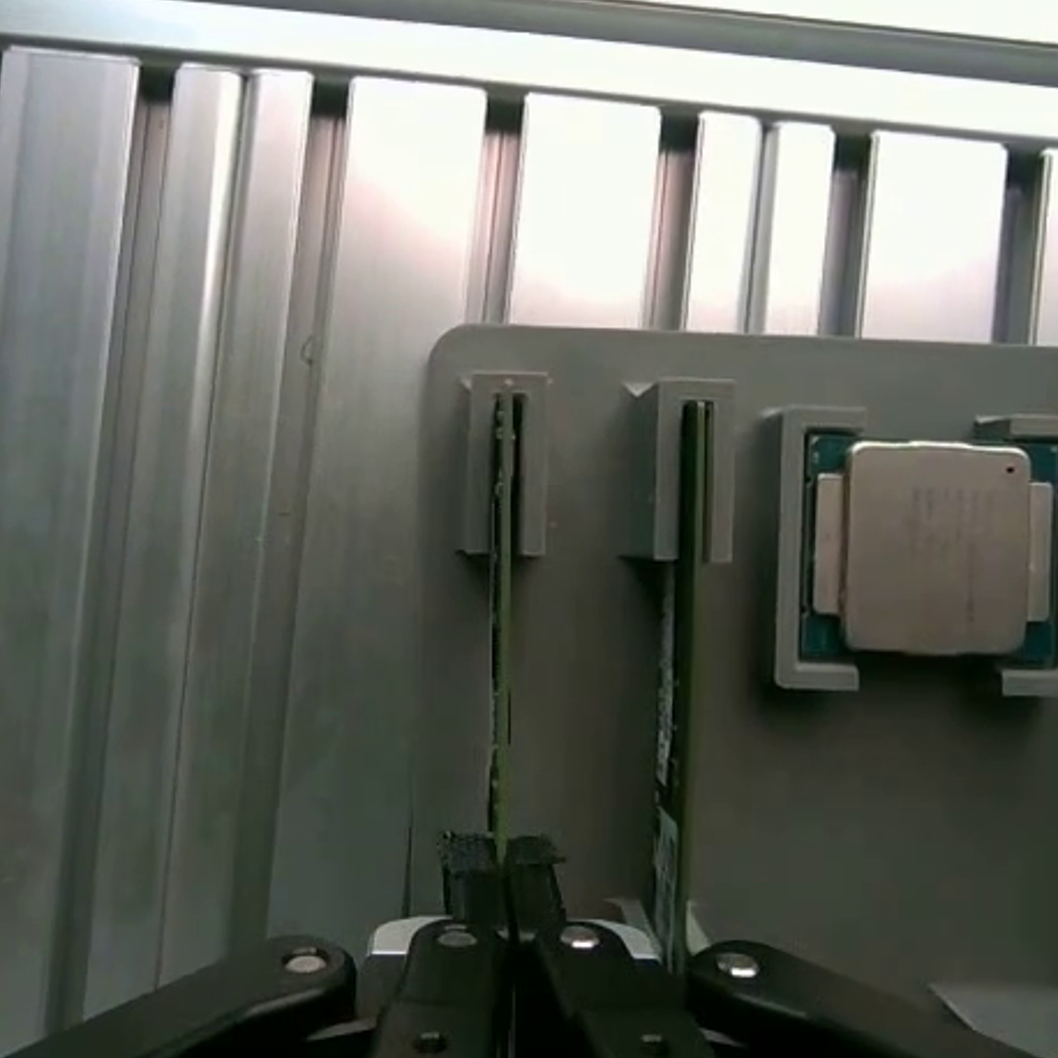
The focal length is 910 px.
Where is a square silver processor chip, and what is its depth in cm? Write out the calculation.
Location: (934, 511)
Endpoints: (933, 655), (940, 445)
Size in pixels = sqrt((940 - 933)^2 + (655 - 445)^2) = 210 px
Physical size: about 4.3 cm
Depth = focal length * physical size / size in pixels = 910 * 4.3 / 210 = 18.6 cm
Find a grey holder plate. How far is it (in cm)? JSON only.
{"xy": [913, 830], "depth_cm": 19.8}
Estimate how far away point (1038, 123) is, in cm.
20.7
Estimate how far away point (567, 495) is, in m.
0.198
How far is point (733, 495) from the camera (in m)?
0.177
